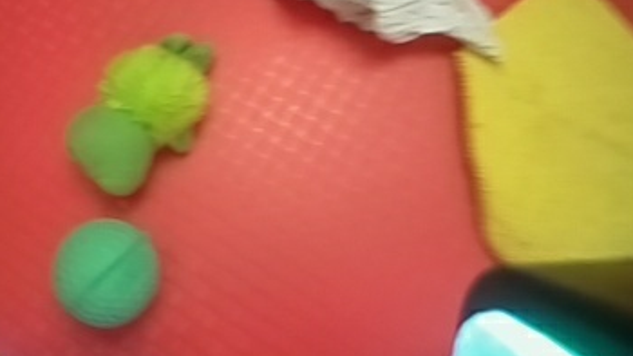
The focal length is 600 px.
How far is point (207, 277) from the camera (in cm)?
24.6
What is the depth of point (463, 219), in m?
0.248
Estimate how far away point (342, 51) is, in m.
0.268
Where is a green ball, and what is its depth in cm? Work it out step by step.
Position in the image: (105, 264)
Edge pixels: (106, 219), (106, 327)
Span in the image = 327 − 219 = 108 px
Actual span ≈ 3.9 cm
Depth = focal length × actual span / span in the image = 600 × 3.9 / 108 = 21.7 cm
